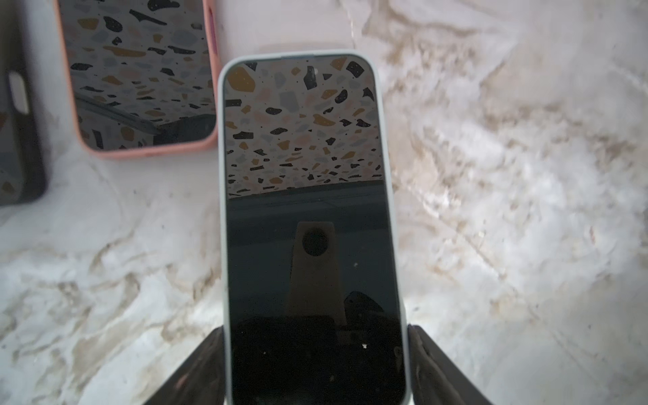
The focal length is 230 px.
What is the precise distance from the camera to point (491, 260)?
127mm

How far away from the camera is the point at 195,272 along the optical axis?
0.418 feet

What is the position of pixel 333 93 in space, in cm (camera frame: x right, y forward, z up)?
(0.6, 10.2, 5.0)

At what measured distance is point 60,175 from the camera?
4.91 inches

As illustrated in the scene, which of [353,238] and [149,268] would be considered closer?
[353,238]

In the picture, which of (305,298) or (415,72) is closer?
(305,298)

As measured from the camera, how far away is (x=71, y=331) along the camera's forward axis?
129 mm

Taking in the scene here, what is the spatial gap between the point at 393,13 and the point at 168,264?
17.6 cm

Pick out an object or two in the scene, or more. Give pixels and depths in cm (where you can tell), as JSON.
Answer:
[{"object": "pink-rimmed phone", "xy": [140, 88], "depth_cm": 11.3}, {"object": "black phone case", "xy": [17, 158]}]

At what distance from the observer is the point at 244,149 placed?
98mm

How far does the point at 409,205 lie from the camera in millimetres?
125

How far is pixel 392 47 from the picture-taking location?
0.397 ft

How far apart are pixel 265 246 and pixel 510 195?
0.133 metres

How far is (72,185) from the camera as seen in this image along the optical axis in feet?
0.410

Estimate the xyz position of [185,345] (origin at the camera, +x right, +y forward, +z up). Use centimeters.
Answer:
(-7.6, 12.9, -7.0)

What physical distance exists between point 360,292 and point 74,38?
0.576ft

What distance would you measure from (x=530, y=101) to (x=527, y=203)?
0.051m
